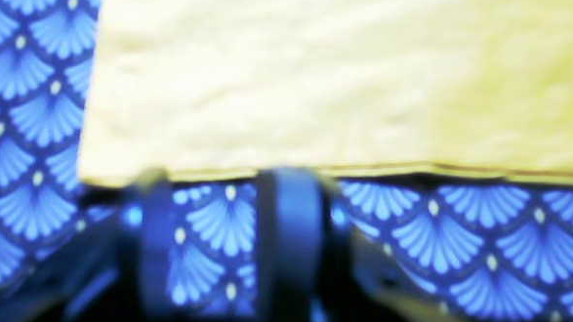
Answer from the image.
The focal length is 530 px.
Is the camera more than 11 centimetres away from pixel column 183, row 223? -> Yes.
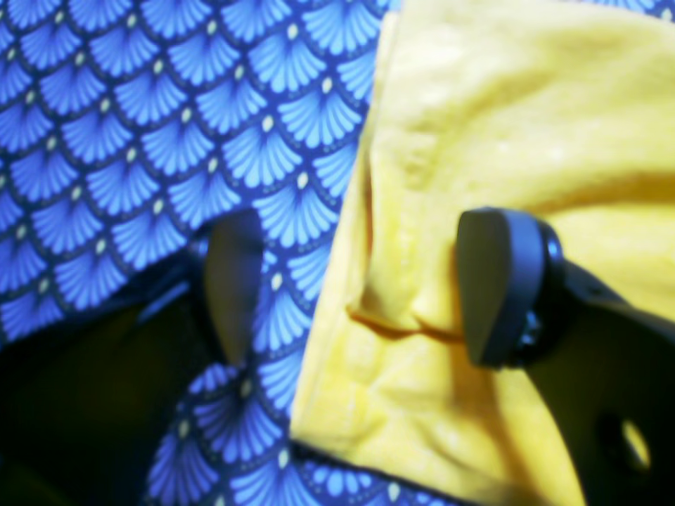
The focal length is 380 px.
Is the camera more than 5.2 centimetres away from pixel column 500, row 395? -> Yes.
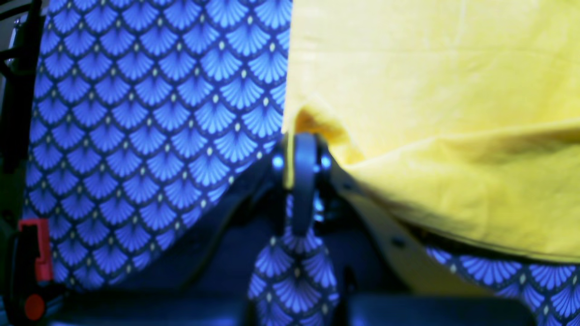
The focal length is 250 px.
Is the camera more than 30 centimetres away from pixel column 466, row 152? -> No.
